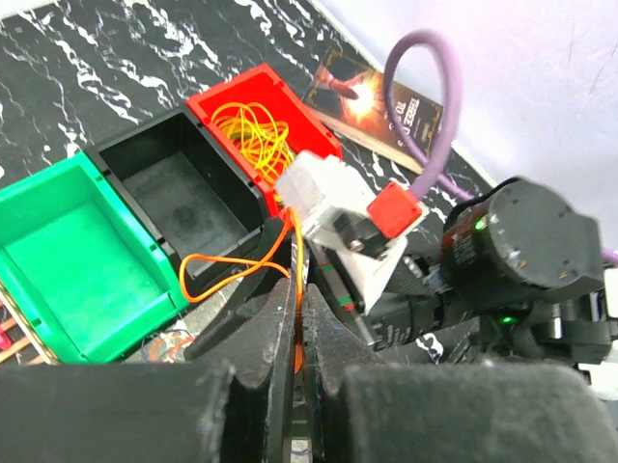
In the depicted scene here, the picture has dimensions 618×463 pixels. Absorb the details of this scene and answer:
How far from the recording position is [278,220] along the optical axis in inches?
9.72

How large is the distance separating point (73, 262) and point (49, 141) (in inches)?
6.18

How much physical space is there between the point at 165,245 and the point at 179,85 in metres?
0.275

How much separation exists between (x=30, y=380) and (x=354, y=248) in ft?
0.536

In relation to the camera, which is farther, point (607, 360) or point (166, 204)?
point (166, 204)

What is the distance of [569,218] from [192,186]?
0.409 meters

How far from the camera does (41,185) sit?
1.279 ft

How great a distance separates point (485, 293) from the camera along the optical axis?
221 mm

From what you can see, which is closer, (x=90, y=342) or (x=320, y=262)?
(x=320, y=262)

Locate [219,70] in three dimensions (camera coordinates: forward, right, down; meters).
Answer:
(0.593, -0.127, -0.229)

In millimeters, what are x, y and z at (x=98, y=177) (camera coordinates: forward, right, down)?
(405, -205, -53)

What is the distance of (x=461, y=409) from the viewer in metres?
0.032

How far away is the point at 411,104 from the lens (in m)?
0.662

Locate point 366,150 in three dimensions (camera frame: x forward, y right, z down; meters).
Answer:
(0.613, 0.084, -0.118)

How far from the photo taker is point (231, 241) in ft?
1.634

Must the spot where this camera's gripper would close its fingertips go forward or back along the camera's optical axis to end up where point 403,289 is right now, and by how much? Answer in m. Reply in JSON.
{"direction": "forward", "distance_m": 0.096}

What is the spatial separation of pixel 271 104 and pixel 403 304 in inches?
14.62

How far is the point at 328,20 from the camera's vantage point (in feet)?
2.289

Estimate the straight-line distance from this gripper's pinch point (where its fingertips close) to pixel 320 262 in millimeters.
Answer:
79

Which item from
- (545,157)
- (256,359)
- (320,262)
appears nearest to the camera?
(256,359)

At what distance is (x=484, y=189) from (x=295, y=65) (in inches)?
13.68

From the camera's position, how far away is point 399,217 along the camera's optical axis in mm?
180

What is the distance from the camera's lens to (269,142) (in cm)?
55.1

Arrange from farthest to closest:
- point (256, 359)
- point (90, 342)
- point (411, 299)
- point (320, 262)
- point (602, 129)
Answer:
1. point (602, 129)
2. point (90, 342)
3. point (411, 299)
4. point (320, 262)
5. point (256, 359)

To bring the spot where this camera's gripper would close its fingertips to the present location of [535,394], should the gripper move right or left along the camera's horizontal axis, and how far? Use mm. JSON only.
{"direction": "right", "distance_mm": 22}

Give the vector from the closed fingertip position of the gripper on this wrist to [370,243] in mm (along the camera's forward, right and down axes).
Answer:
(41, 32, -14)
